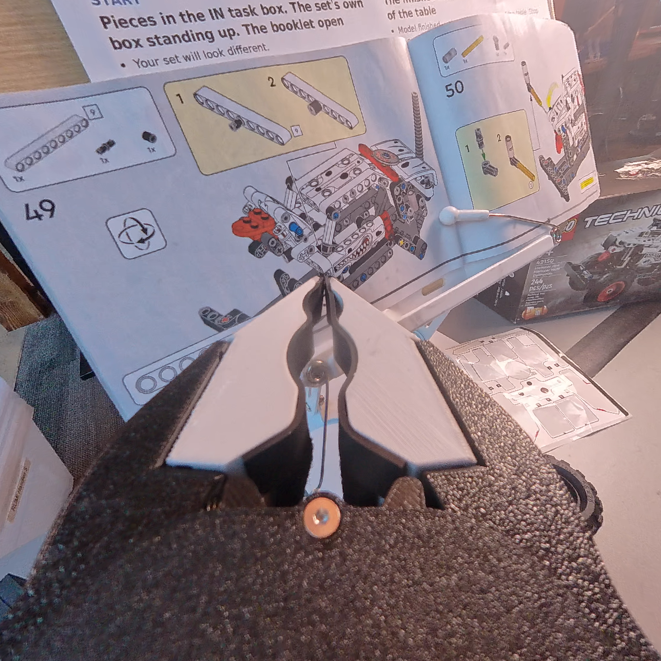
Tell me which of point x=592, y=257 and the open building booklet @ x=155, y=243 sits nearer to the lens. the open building booklet @ x=155, y=243
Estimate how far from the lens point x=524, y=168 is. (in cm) 19.1 cm
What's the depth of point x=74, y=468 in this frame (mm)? 1107 mm
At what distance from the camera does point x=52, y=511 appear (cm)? 88.5 cm
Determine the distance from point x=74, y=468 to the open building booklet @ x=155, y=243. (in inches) 53.5 in
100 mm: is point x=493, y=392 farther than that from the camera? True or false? true
